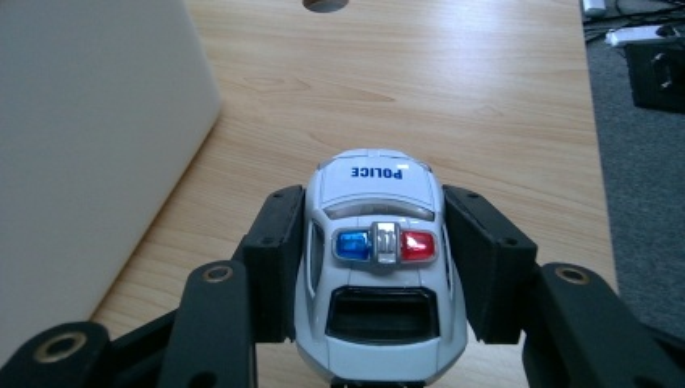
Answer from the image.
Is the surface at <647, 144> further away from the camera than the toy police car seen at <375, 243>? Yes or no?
yes
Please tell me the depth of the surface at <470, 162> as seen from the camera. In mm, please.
250 millimeters
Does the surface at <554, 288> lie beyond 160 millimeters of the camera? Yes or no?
no
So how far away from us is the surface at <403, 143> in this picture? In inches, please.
10.3 inches
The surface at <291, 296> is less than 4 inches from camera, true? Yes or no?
yes
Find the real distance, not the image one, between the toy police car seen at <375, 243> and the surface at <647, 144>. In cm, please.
131.4 centimeters
